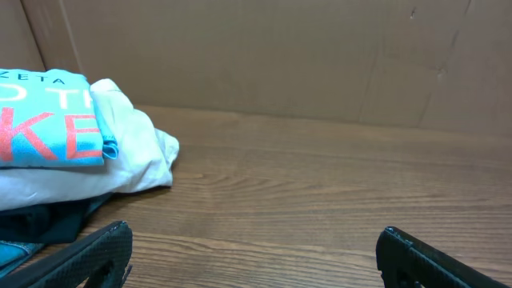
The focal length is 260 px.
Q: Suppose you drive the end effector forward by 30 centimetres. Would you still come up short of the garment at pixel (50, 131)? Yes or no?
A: no
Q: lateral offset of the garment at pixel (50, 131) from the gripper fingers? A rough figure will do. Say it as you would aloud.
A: nineteen centimetres left
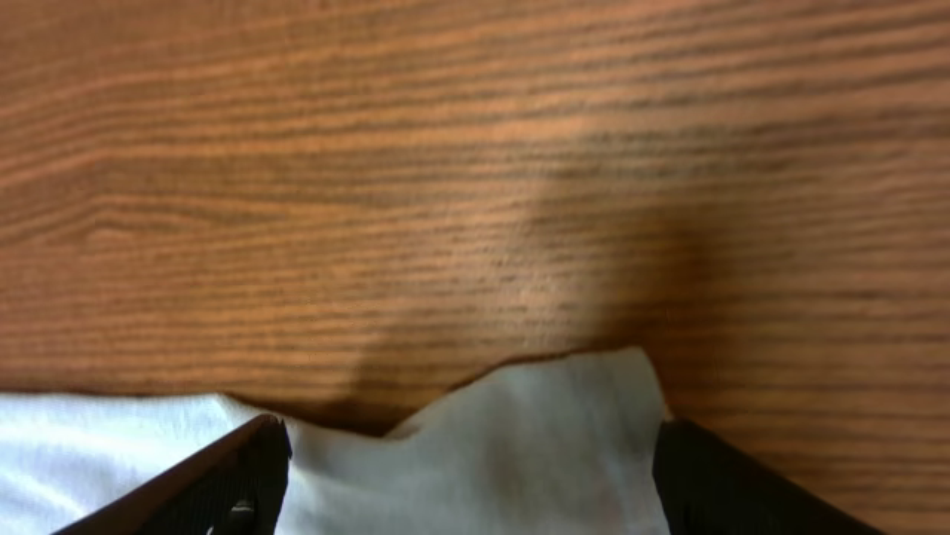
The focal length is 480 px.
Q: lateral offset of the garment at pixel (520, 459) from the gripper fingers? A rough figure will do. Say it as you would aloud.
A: one centimetre right
